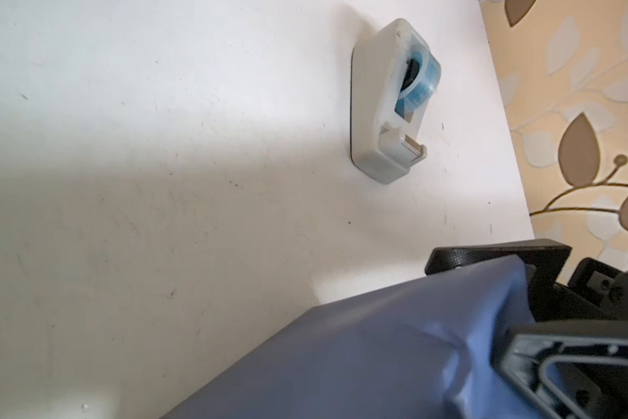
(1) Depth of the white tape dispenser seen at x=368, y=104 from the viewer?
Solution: Roughly 11.0 inches from the viewpoint.
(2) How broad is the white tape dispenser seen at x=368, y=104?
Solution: About 2.5 inches across.
